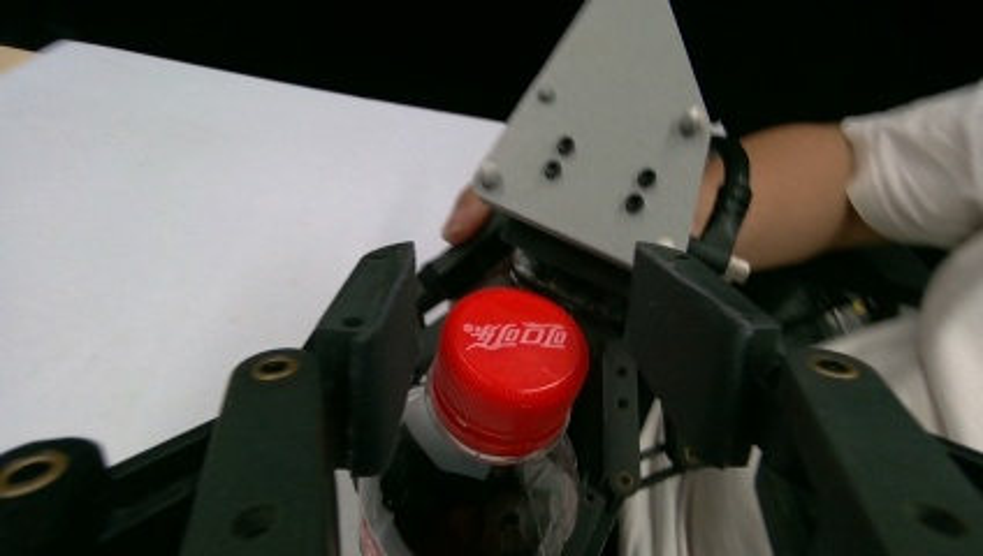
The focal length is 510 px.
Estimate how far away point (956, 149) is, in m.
0.302
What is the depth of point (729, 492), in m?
0.282
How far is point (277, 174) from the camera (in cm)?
41.0
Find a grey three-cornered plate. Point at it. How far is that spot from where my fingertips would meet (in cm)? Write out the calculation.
Where the fingertips would meet: pixel (536, 287), depth ≈ 11.2 cm
Grey three-cornered plate: pixel (596, 128), depth ≈ 15.5 cm
Forward = object depth - fingertip depth = 15.5 - 11.2 = 4.3 cm
Right of the fingertips ≈ 2.2 cm
Down from the fingertips ≈ -4.8 cm
Straight-line distance = sqrt(forward^2 + right^2 + down^2) = sqrt(4.3^2 + 2.2^2 + (-4.8)^2) = 6.8 cm
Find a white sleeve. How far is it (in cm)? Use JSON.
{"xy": [914, 163], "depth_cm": 32.5}
